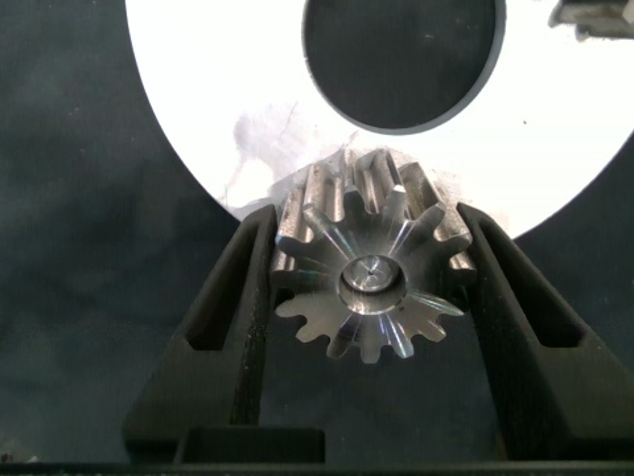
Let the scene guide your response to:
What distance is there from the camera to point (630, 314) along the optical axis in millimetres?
148

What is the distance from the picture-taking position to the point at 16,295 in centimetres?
15.6

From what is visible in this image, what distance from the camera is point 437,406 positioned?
0.172 meters

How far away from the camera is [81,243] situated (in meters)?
0.146

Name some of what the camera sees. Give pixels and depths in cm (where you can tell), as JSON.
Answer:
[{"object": "white ring plate", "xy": [213, 126]}, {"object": "larger gear", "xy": [370, 275], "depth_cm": 10.6}, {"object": "dark mat", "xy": [15, 198], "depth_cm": 13.9}]

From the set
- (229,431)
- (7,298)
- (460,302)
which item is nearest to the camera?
(229,431)

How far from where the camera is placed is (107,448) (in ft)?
0.630

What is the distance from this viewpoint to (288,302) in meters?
0.106

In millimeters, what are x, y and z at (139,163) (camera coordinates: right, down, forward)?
(-54, -23, 132)

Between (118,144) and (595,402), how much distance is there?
133mm

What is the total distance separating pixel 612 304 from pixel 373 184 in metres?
0.105

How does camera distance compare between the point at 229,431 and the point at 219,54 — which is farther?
the point at 219,54

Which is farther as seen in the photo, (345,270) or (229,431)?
(345,270)

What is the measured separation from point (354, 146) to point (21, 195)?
0.108 m

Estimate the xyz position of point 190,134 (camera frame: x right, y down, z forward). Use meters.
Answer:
(-0.036, -0.029, 0.122)

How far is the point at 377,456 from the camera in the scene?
0.186 metres

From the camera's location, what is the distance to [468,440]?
7.10 inches
